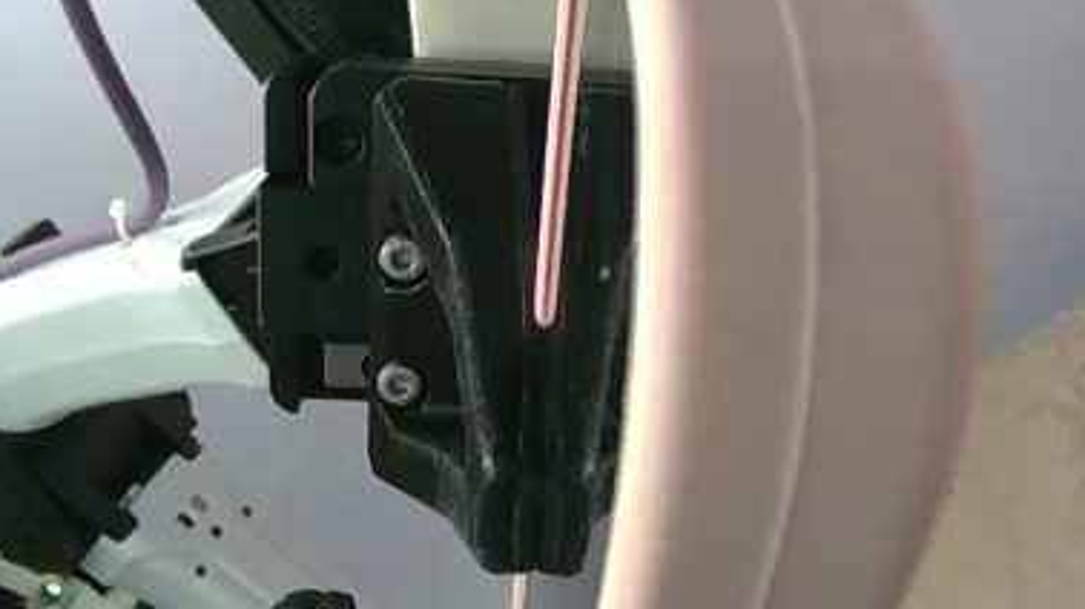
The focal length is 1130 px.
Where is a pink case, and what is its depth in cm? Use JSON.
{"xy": [810, 314], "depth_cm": 4.8}
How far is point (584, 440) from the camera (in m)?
0.124
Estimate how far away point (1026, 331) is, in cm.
78.6
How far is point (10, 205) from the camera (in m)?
0.777
